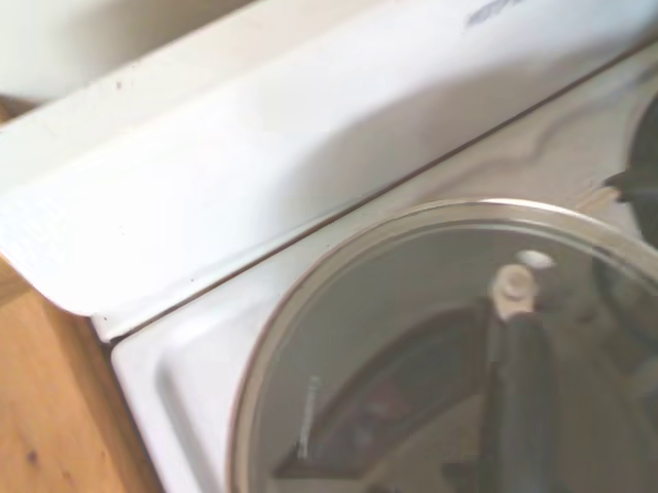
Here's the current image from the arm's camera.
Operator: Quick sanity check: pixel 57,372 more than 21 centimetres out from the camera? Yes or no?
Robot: Yes
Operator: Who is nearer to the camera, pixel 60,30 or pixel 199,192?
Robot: The closer one is pixel 199,192.
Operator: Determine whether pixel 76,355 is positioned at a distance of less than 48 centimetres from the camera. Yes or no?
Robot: Yes
